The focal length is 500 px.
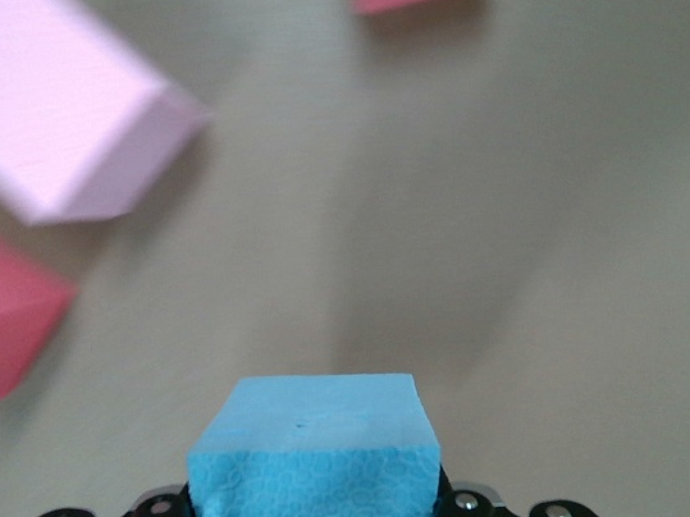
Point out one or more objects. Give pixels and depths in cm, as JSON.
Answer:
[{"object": "light blue block", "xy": [312, 479], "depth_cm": 10.6}]

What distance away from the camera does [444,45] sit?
0.219 meters

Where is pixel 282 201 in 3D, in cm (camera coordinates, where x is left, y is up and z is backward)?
(2.9, 2.6, -22.9)

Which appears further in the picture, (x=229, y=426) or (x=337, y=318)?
(x=337, y=318)

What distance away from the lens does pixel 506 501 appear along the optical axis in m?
0.244

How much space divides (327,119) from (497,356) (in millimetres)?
137

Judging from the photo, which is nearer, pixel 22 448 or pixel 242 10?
pixel 242 10

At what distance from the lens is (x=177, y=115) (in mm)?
189

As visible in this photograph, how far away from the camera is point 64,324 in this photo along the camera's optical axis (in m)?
0.235

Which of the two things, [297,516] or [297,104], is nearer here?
[297,516]

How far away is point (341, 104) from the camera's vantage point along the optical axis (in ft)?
0.733

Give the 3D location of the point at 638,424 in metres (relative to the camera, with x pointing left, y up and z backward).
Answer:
(-0.147, -0.083, -0.240)

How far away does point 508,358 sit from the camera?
236mm

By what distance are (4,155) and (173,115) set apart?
0.056 metres

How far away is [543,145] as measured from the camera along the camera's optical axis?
8.85 inches

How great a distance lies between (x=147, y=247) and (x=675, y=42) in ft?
0.843

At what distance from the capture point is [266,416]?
127mm

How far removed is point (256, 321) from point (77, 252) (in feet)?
0.292
